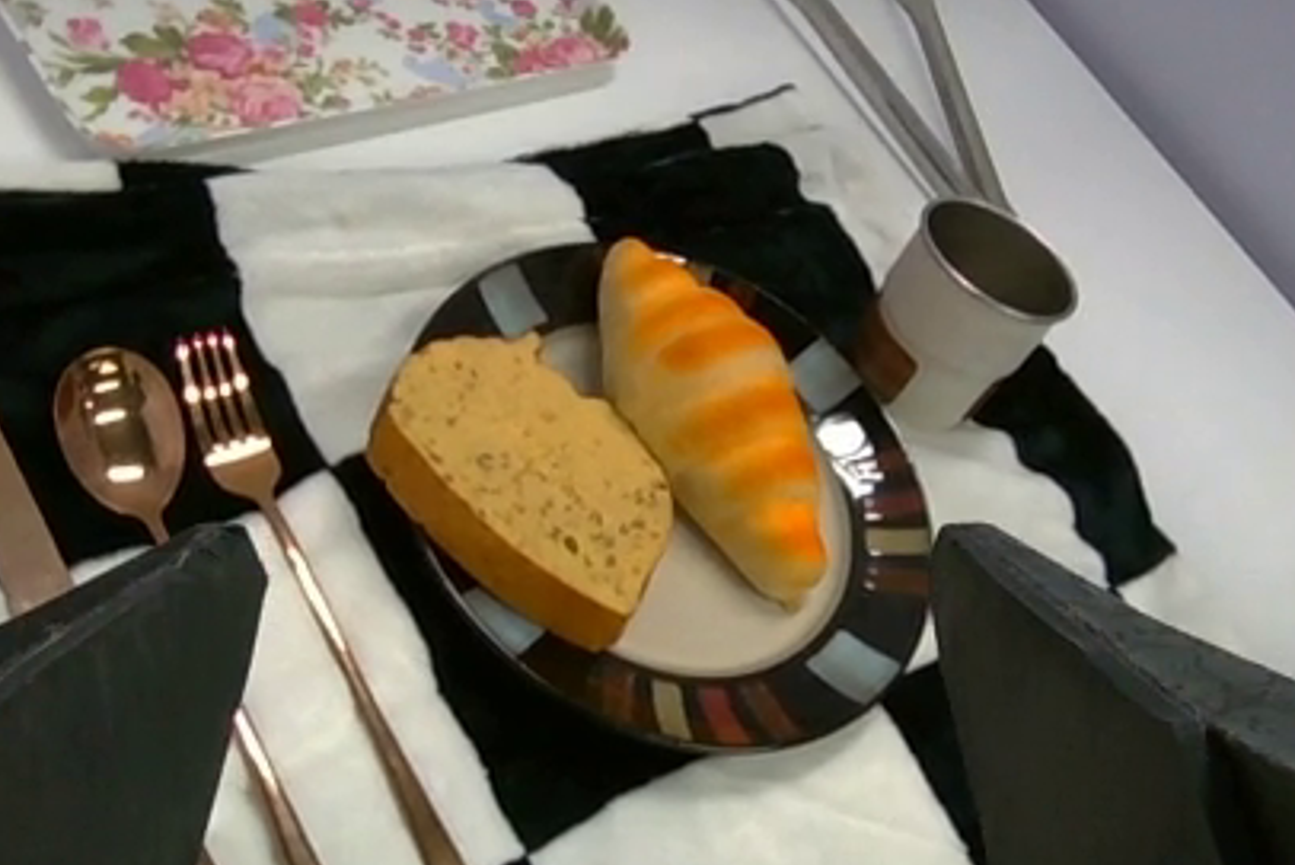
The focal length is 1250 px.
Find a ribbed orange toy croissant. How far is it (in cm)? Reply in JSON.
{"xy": [696, 378], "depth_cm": 46.4}
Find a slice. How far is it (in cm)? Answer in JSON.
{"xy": [511, 467], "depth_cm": 42.4}
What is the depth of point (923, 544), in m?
0.504
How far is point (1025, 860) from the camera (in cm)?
11.6
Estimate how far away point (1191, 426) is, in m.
0.681
